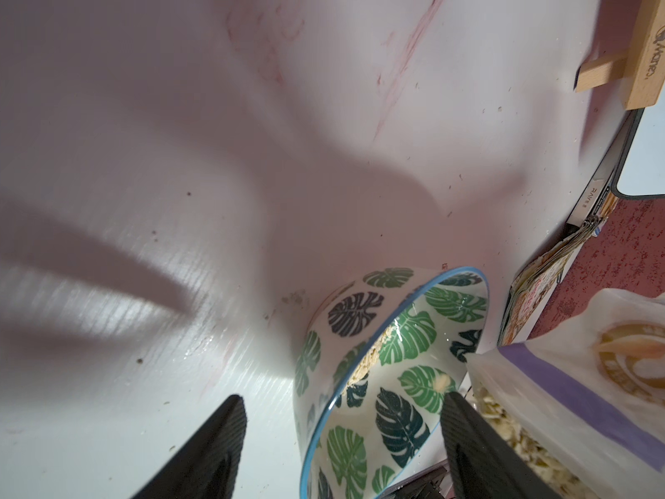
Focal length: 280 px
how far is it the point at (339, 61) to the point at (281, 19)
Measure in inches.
Measured in 3D, the distance from the point at (339, 61) to the point at (281, 19) is 1.0 in.
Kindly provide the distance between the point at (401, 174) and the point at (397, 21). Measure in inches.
A straight line from the point at (401, 174) to the point at (397, 21) would be 2.4 in long.
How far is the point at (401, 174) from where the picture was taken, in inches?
The camera depth at the point at (401, 174) is 5.9 in.
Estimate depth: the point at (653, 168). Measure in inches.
The point at (653, 168) appears at a camera distance of 11.1 in.
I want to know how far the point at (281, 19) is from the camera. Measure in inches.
The point at (281, 19) appears at a camera distance of 3.4 in.
